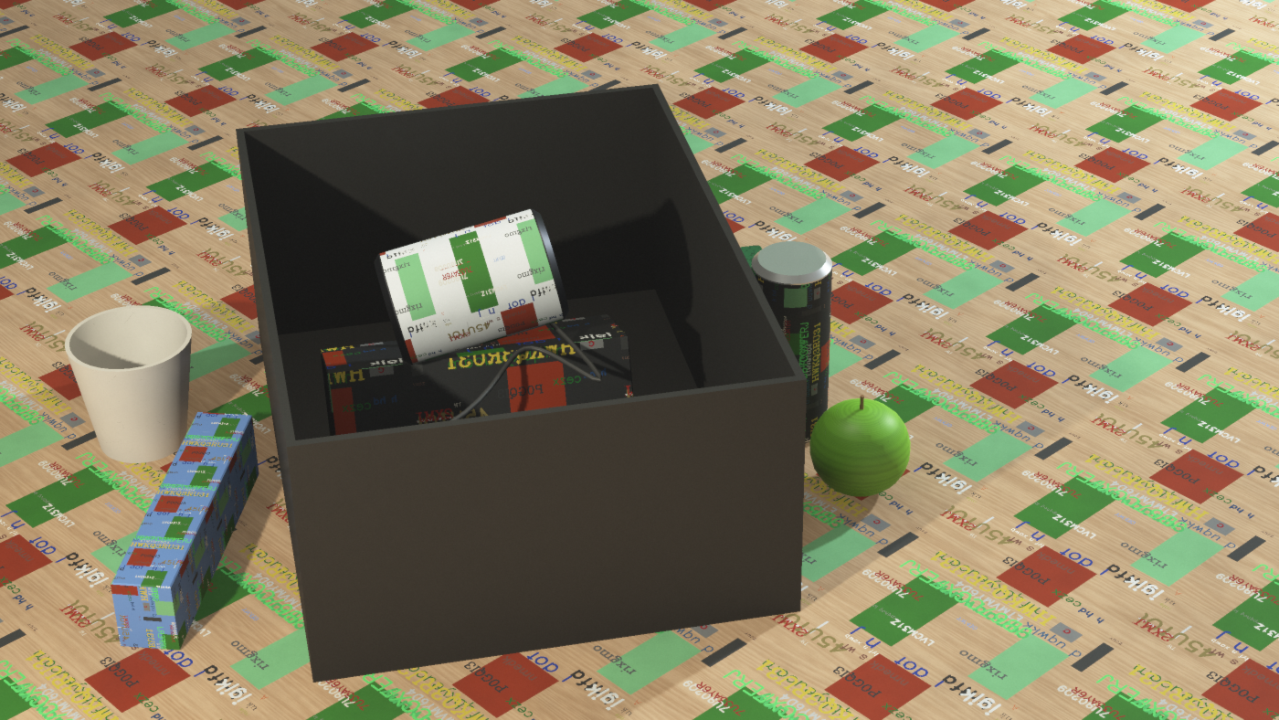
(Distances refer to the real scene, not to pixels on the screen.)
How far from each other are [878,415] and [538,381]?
221mm

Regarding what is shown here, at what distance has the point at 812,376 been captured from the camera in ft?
5.299

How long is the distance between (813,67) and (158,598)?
0.915 m

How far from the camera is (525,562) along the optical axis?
142.9cm

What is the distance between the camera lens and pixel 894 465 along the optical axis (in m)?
1.566

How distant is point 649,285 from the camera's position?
181.5 cm

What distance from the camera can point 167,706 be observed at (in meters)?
1.426

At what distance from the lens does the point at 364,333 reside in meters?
1.769

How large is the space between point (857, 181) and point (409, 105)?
0.403m

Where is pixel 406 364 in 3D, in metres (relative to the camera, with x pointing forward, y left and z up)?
(1.559, 0.149, -0.003)

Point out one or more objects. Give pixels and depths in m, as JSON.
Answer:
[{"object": "cup", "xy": [135, 397], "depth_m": 1.601}]

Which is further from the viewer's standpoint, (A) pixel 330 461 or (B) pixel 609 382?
(B) pixel 609 382

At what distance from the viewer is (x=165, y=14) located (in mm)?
2258

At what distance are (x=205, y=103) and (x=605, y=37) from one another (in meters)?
0.367

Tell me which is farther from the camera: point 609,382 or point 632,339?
point 632,339

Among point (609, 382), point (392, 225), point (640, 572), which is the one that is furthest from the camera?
point (392, 225)

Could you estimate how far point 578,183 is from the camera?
5.761 feet

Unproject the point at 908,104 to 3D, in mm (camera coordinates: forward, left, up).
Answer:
(2078, -230, 219)
